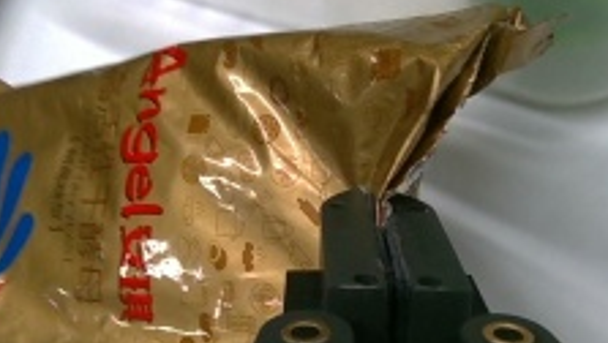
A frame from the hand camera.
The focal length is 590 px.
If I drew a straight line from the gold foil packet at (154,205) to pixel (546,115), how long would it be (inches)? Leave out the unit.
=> 3.9
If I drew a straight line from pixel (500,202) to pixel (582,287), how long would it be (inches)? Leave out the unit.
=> 1.1
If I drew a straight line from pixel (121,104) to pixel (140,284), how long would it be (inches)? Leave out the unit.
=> 1.8
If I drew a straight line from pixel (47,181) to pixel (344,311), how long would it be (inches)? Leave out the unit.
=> 4.3
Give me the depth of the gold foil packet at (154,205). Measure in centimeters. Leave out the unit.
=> 12.6
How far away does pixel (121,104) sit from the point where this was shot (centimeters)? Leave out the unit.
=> 14.5
